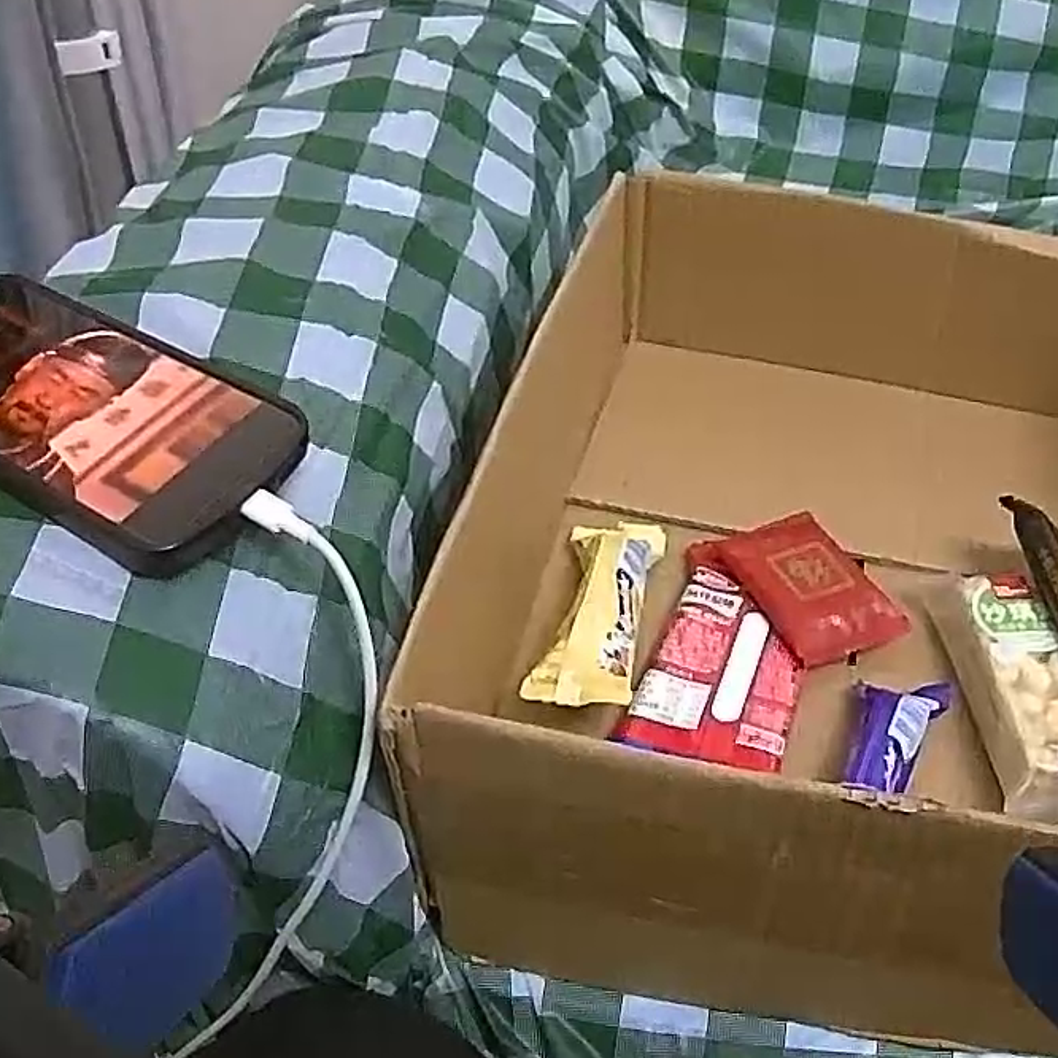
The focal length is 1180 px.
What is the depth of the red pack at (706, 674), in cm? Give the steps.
Physical span ≈ 5.7 cm
Endpoints: (658, 651), (794, 716)
Span in pixels = √((794 - 658)² + (716 - 651)²) = 151 px
Depth = focal length × physical span / span in pixels = 1180 × 5.7 / 151 = 44.5 cm
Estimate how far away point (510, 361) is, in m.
0.514
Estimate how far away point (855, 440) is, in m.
0.561
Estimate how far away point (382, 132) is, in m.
0.503
